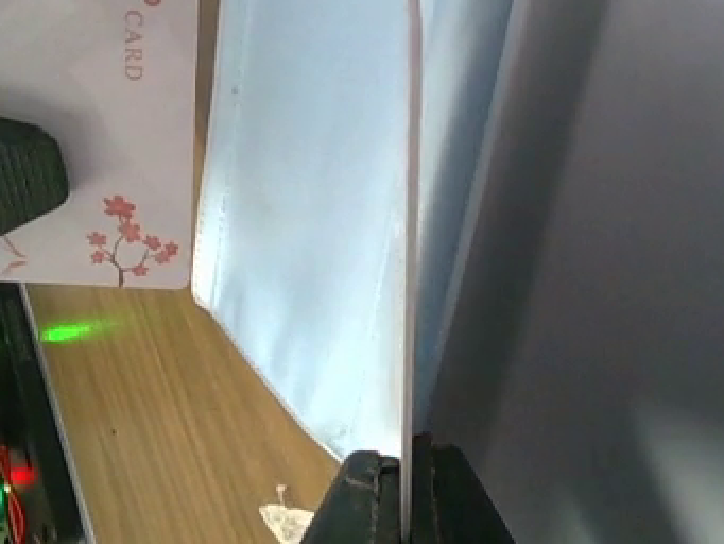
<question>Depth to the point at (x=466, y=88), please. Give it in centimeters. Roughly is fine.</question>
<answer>The depth of the point at (x=466, y=88) is 11 centimeters.</answer>
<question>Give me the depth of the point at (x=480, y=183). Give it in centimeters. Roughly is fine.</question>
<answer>The point at (x=480, y=183) appears at a camera distance of 11 centimeters.</answer>
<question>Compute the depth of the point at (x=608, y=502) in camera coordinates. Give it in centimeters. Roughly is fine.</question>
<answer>From the viewpoint of this photo, the point at (x=608, y=502) is 10 centimeters away.</answer>
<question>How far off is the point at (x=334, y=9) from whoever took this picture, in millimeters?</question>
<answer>The range from the camera to the point at (x=334, y=9) is 127 millimeters.</answer>
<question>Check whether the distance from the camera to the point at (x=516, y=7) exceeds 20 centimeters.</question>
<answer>no</answer>
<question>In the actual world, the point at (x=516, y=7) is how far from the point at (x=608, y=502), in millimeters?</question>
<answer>The distance separating the point at (x=516, y=7) and the point at (x=608, y=502) is roughly 60 millimeters.</answer>
